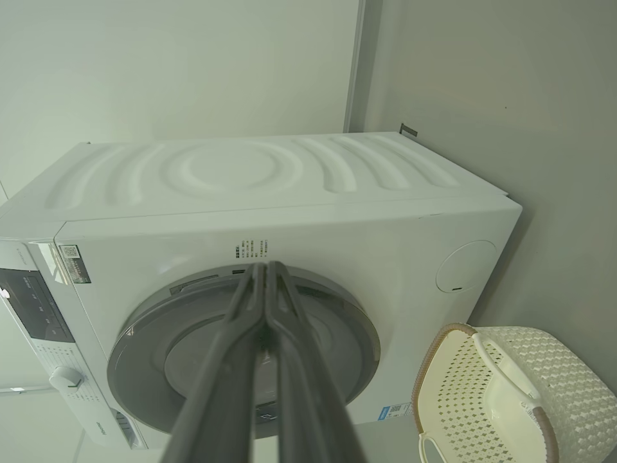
1. How much extra depth does the point at (310,25) have over the point at (594,80)?
415 millimetres
2. How much distance separates the camera from the point at (597,153)?
350 millimetres
3. Distance of the point at (197,38) from the lens?
711 millimetres
4. the depth at the point at (268,36)?
742 millimetres
